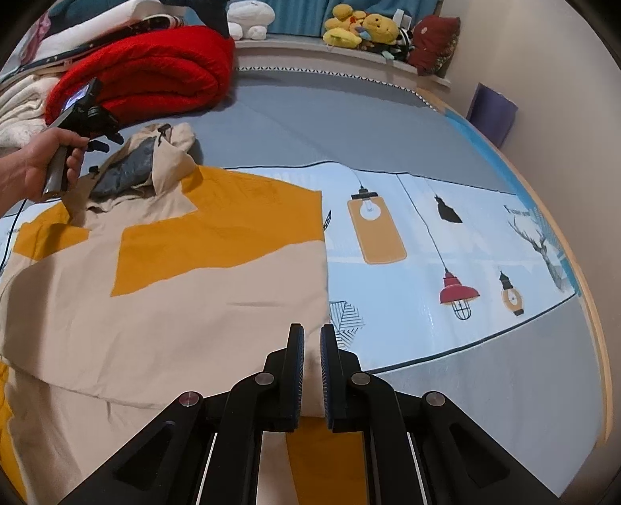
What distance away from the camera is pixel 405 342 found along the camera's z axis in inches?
9.22

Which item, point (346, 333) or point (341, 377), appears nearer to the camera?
point (341, 377)

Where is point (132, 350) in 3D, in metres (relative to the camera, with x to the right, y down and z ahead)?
(-0.177, 0.094, 0.181)

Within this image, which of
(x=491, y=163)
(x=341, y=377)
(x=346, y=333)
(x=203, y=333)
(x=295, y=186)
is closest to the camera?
(x=341, y=377)

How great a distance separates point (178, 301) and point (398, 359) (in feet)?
0.750

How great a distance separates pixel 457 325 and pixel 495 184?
48.0 cm

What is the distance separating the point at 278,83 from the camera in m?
0.686

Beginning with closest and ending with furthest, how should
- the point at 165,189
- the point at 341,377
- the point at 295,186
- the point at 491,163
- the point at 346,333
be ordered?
the point at 341,377
the point at 346,333
the point at 165,189
the point at 295,186
the point at 491,163

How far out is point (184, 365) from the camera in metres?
0.185

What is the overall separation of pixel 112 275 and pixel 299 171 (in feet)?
0.998

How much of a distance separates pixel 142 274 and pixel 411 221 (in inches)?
14.18

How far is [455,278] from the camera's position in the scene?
29.6cm

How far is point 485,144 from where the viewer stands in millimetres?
587

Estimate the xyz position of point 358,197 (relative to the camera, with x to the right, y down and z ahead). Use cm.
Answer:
(7.1, -8.2, 35.6)

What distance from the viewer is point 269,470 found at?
0.141 meters

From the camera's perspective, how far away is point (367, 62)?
32.00 inches

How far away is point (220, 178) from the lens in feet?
1.074

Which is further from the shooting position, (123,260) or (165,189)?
(165,189)

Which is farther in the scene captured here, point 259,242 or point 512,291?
point 512,291

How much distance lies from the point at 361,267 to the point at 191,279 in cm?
18.9

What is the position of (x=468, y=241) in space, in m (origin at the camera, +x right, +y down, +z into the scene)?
(0.262, -0.021, 0.345)

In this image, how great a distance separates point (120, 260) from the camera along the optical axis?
0.706ft

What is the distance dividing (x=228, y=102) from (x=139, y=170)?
15.55 inches
